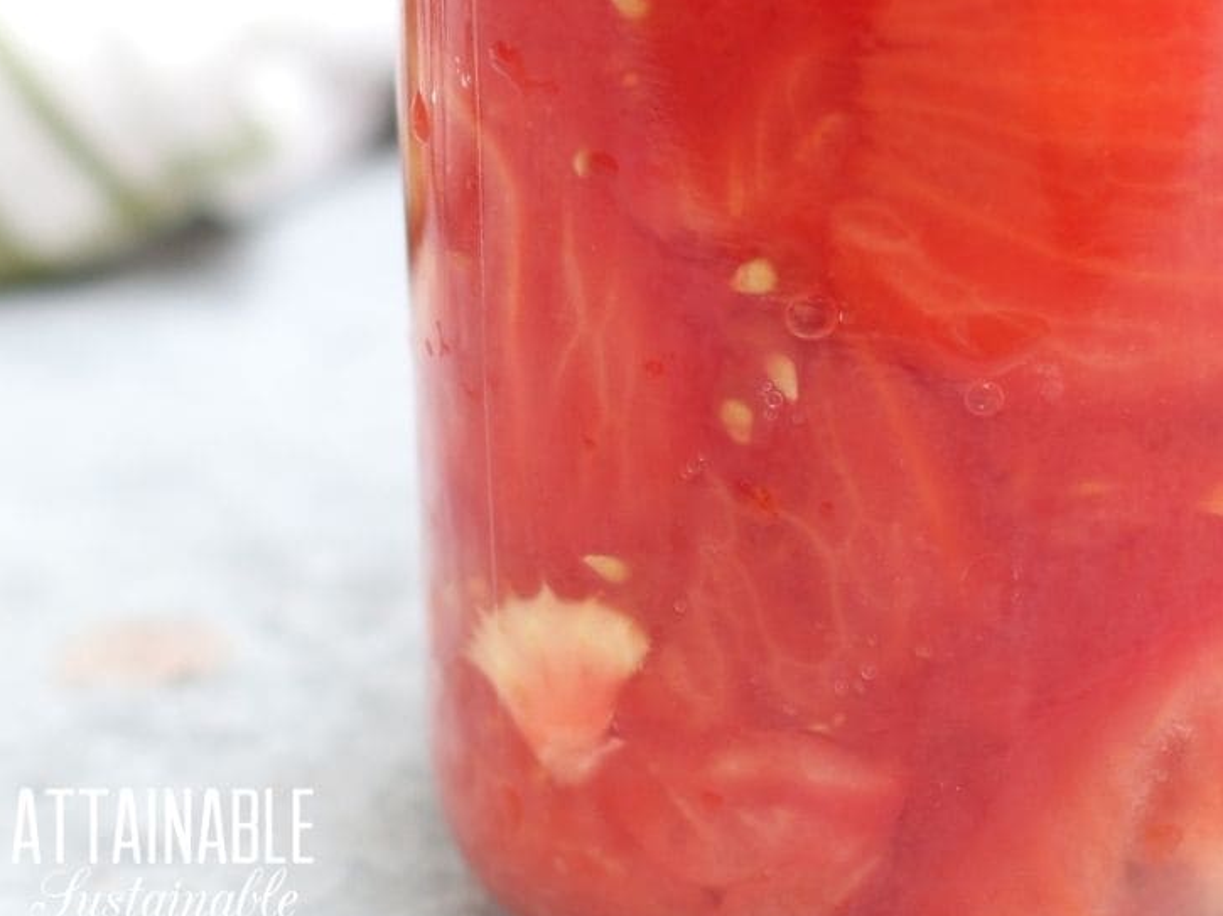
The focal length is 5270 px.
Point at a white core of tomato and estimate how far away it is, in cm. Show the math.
Pixel: (559, 673)
Endpoints: (535, 592), (589, 773)
Span in pixels = √((589 − 535)² + (773 − 592)²) = 189 px
Actual span ≈ 1.7 cm
Depth = focal length × actual span ÷ span in pixels = 5270 × 1.7 ÷ 189 = 47.4 cm
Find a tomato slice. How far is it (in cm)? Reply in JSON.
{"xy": [1132, 58], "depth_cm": 44.8}
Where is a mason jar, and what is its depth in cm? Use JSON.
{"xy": [940, 0], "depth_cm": 44.3}
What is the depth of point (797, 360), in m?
0.46
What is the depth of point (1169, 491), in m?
0.46
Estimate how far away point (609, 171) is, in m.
0.46
